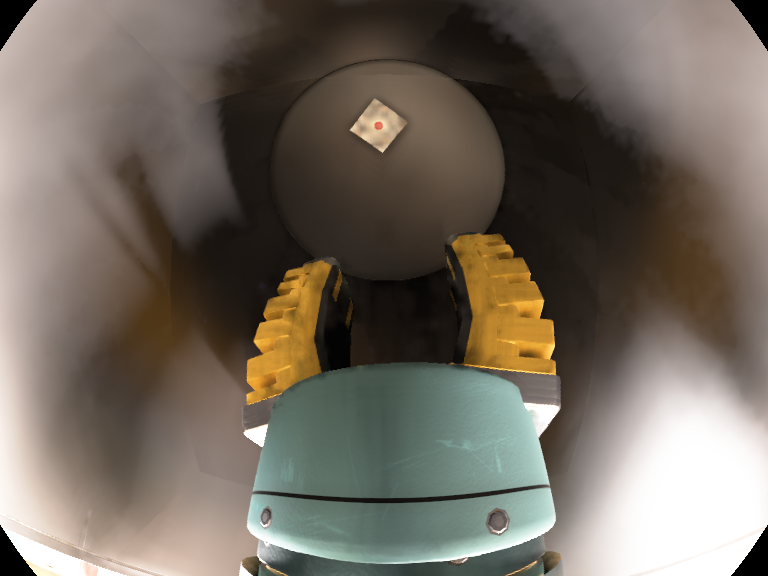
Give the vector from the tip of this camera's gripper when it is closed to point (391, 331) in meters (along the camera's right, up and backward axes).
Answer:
(0.000, -0.035, -0.096)

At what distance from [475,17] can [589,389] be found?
0.163m

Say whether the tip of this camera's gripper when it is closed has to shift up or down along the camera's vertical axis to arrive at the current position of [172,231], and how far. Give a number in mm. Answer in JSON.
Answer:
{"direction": "up", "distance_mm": 27}

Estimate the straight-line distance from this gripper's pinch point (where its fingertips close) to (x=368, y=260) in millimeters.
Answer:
132

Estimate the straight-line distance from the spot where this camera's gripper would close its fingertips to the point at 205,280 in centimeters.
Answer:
10.7

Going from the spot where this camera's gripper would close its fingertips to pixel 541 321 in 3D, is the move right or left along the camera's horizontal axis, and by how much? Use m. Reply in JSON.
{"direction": "right", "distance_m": 0.037}

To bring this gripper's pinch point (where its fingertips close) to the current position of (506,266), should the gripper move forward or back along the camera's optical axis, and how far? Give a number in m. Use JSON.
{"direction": "back", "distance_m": 0.033}

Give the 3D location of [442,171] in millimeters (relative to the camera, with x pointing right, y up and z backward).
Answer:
(45, 90, -193)

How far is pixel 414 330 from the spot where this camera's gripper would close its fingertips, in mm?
101

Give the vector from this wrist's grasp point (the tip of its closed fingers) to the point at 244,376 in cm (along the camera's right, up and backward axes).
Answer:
(-8.7, -5.2, -2.1)

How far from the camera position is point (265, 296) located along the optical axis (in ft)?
0.587

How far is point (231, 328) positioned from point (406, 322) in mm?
133

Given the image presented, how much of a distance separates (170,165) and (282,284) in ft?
0.244

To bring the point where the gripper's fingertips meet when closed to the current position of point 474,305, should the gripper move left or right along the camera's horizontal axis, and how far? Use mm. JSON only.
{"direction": "right", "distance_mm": 22}

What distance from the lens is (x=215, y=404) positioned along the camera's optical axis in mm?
115

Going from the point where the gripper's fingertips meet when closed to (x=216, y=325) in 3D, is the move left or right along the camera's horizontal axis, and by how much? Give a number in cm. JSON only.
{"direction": "left", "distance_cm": 10.1}

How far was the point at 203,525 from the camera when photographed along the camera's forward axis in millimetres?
73

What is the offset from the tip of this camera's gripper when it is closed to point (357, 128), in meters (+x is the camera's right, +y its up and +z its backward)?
(-0.022, 0.101, -0.034)

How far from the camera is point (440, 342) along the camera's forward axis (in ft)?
0.641

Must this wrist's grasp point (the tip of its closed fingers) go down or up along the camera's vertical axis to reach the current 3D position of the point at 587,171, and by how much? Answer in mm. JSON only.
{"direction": "up", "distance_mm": 53}
